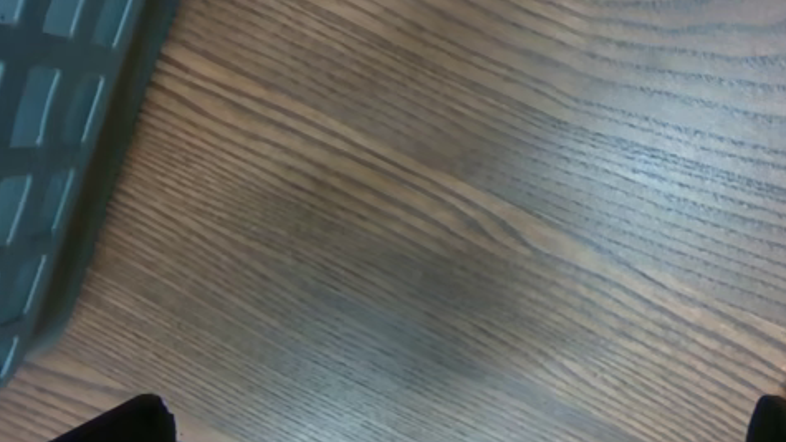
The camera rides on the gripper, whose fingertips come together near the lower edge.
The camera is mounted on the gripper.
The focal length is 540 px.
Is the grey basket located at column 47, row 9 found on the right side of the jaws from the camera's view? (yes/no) No.
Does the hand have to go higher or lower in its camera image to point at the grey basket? up
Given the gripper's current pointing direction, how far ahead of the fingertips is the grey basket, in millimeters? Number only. 96
